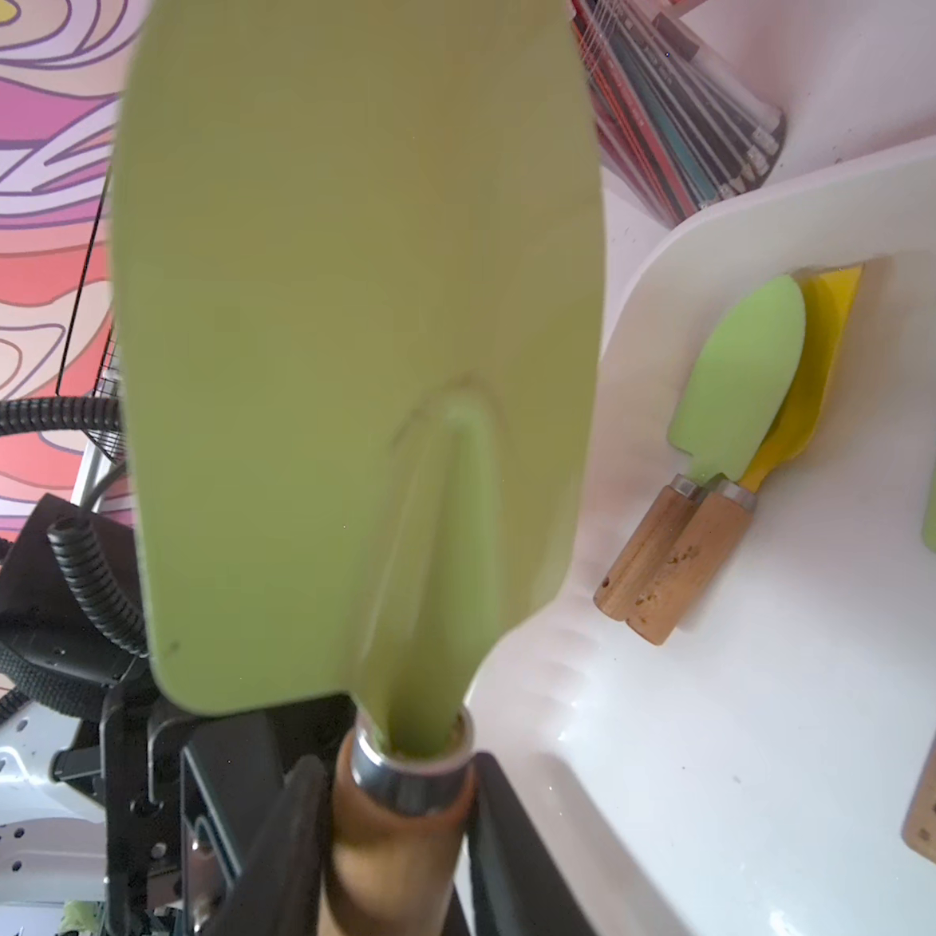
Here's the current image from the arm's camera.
(1) Along the direction of approach, how far does the shiny yellow scoop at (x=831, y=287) lie ahead of the tips in inches? Tell me briefly.
Solution: Approximately 8.0 inches.
(2) What planar nudge makes the fingers point straight at the shiny yellow scoop in inches? Tell me briefly.
Solution: The offset is 8.0 inches right and 2.0 inches up.
